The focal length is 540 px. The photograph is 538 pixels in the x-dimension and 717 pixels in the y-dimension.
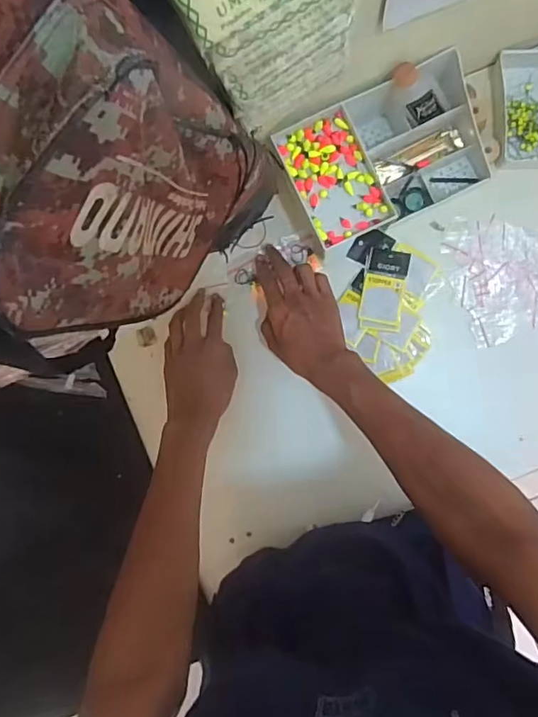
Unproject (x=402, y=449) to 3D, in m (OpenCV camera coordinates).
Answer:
(0.116, 0.077, 0.466)

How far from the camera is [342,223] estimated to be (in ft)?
1.926

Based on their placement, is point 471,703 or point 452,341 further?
point 452,341

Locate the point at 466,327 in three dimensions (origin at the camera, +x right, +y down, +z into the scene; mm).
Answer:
(252, -41, 665)

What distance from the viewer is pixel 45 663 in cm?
69.1

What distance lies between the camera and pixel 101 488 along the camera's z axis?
70.4cm

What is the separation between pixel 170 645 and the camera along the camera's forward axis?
424mm

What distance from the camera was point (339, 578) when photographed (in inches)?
21.45

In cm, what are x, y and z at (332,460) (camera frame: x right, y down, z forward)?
(8.1, 12.3, 67.3)

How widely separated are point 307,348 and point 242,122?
26.6 cm

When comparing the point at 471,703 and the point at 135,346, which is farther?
the point at 135,346

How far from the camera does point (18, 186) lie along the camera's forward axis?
21.3cm

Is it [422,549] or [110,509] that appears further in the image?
[110,509]

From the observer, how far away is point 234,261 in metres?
0.677

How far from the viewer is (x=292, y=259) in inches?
26.58

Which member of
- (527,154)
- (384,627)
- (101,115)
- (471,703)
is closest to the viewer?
(101,115)

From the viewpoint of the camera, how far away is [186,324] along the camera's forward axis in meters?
0.643

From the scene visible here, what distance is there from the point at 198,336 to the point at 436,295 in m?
0.301

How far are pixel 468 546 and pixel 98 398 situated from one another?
1.557 ft

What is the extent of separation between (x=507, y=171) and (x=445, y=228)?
4.02 inches

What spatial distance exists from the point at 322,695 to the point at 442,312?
0.448 m

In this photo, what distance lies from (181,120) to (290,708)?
0.359 metres

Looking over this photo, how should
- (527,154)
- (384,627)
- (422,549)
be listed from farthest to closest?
(527,154), (422,549), (384,627)
